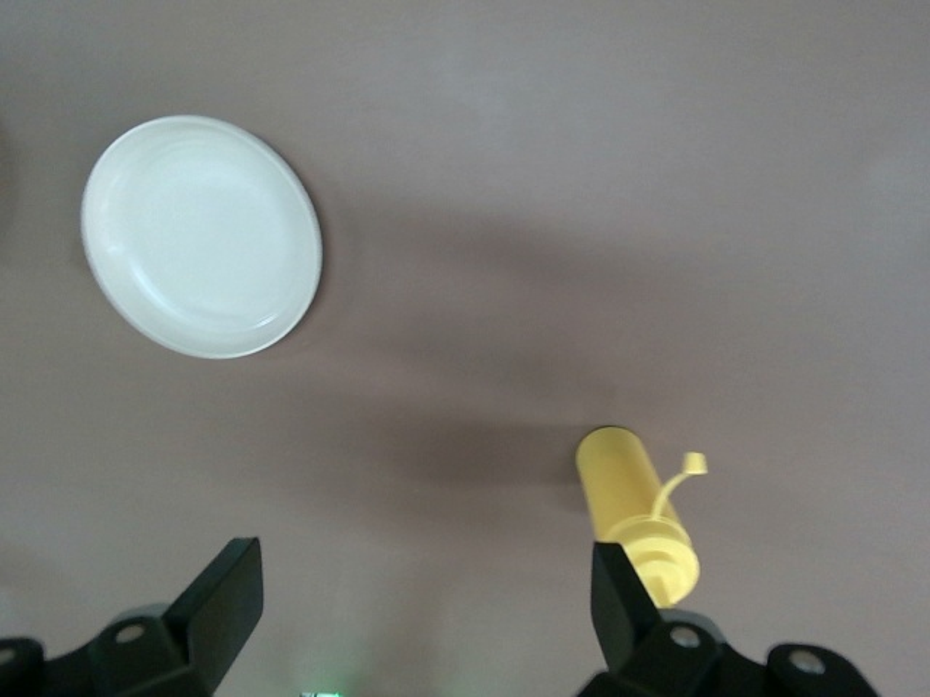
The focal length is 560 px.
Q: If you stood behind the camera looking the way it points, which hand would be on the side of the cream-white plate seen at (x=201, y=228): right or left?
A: Left
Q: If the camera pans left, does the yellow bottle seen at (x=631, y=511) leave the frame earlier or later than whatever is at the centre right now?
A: Earlier
